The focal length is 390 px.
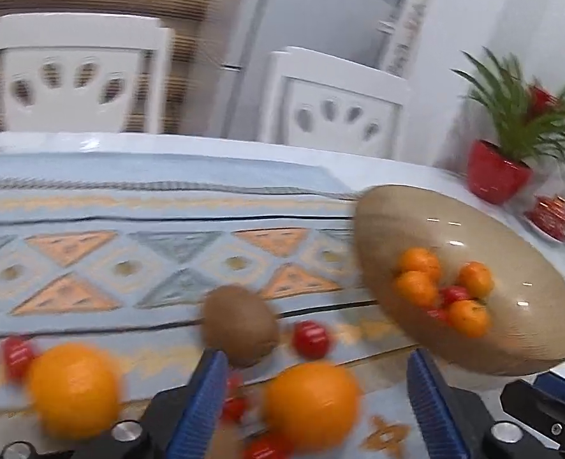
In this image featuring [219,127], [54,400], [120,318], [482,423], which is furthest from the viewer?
[219,127]

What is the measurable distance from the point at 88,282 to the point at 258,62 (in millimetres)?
1047

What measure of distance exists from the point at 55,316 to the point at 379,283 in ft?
0.80

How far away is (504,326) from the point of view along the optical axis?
38.3 cm

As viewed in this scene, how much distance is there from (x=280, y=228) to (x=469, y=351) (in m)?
0.23

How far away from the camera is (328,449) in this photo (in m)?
0.21

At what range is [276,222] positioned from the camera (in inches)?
16.82

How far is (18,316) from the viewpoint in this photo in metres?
0.24

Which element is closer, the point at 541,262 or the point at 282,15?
the point at 541,262

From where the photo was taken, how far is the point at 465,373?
30.9cm

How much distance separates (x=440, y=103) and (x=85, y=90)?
783 mm

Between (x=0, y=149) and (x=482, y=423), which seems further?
(x=0, y=149)

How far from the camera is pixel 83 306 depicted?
26.5 cm

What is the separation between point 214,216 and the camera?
1.336ft

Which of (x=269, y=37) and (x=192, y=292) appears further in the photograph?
(x=269, y=37)

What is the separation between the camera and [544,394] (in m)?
0.15

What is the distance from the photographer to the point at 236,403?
21.1 cm

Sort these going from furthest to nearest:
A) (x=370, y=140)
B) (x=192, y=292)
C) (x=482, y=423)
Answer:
(x=370, y=140) > (x=192, y=292) > (x=482, y=423)

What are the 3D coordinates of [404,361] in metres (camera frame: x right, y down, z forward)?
(0.102, 0.110, 0.308)

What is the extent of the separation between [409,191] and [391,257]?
8.2cm

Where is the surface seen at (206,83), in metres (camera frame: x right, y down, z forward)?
(-0.272, -0.515, 1.315)

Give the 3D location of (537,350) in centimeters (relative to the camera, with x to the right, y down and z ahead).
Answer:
(25.9, 12.0, 32.6)

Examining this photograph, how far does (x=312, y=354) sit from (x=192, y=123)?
4.382ft
